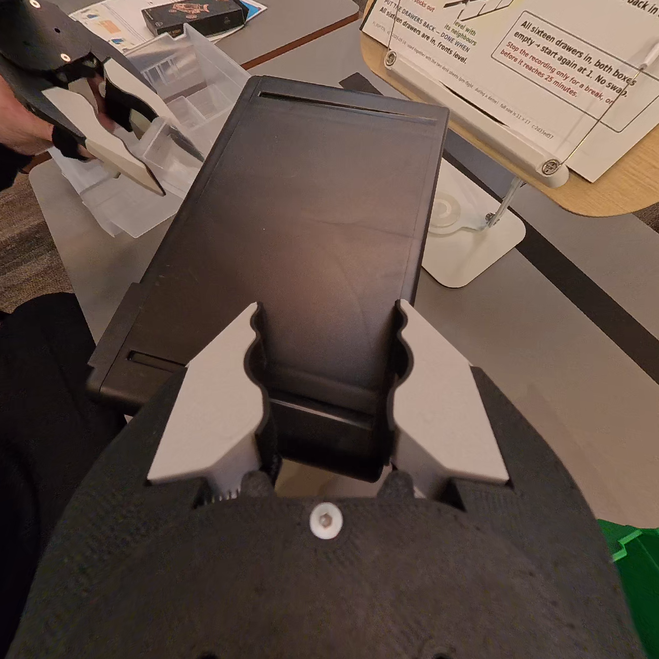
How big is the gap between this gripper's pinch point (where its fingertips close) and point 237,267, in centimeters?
5.8

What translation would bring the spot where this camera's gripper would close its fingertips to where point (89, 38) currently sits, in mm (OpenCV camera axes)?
(-218, -248, 97)

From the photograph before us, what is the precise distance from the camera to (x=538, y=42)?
228 millimetres

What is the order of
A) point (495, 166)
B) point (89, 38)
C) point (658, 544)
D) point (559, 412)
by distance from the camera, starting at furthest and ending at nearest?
1. point (495, 166)
2. point (559, 412)
3. point (89, 38)
4. point (658, 544)

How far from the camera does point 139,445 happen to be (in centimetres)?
6.6

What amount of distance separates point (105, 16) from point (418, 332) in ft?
3.133

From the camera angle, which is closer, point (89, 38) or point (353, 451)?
point (353, 451)

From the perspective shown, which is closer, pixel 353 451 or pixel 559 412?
pixel 353 451

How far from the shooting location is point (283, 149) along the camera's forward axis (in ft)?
0.627

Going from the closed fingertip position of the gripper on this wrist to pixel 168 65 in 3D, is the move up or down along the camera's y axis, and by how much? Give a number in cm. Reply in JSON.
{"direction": "up", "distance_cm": 42.2}

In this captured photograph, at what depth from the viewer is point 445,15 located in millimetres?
258

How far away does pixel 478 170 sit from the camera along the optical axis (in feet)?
1.482

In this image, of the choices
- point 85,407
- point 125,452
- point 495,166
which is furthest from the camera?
point 495,166

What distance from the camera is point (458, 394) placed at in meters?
0.080

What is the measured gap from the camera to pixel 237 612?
4.0 cm

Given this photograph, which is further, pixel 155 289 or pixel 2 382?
pixel 2 382

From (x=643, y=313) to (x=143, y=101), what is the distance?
2.100 feet

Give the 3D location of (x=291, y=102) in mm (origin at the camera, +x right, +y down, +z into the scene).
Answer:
(-29, -170, 207)

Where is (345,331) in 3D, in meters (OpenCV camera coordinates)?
(0.008, 0.001, 0.146)

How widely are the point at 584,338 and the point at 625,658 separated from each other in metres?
0.433

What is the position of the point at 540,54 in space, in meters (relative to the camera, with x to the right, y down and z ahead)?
(0.175, -0.228, 0.229)

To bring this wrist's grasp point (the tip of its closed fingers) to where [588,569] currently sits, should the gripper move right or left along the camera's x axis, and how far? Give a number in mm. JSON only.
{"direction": "right", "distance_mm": 44}

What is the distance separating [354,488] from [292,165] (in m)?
0.321

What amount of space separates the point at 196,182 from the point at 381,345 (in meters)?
0.161

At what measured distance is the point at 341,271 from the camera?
158 millimetres

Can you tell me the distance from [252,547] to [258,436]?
1.02 inches

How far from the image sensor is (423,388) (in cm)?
8.2
